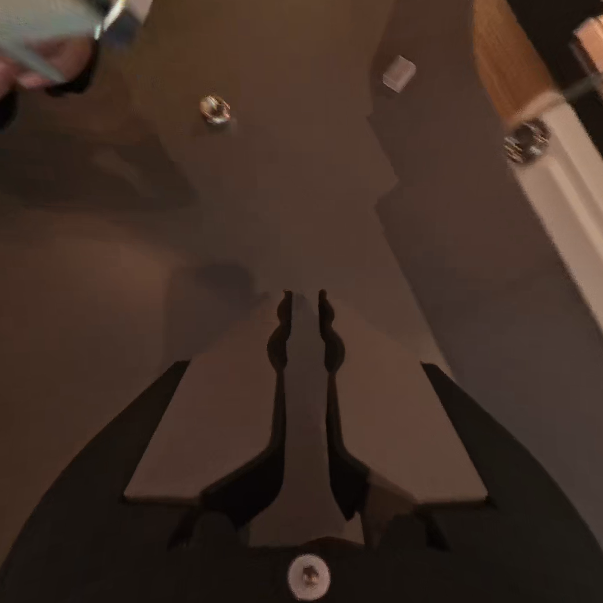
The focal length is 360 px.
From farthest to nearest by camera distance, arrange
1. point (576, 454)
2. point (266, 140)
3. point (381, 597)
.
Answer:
point (266, 140), point (576, 454), point (381, 597)

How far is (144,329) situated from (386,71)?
0.209 meters

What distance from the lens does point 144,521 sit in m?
0.058

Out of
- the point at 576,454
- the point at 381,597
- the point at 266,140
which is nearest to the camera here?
the point at 381,597

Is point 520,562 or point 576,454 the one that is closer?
point 520,562

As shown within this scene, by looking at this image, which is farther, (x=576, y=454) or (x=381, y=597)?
(x=576, y=454)

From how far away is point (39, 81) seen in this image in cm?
16.5

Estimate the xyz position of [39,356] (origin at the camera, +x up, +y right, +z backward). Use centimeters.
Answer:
(-3.5, -16.0, -22.3)

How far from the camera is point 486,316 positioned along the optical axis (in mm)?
189

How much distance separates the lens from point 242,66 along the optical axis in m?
0.240

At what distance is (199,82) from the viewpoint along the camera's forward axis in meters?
0.243

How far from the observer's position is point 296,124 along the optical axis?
0.745 ft

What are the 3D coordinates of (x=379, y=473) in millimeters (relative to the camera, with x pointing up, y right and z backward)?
(-33, 15, -65)

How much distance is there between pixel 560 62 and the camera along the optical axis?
0.111 m

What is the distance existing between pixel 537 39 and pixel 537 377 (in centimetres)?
14.2

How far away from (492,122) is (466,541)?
0.725 feet

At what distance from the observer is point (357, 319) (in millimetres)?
115

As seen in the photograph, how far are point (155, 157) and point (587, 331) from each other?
26.5 centimetres

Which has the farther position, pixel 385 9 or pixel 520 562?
pixel 385 9

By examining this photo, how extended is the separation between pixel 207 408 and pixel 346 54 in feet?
0.765

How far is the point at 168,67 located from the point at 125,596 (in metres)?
0.283

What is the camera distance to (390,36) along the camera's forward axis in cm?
22.8

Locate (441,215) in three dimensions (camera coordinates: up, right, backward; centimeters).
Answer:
(4.6, 7.8, -20.3)
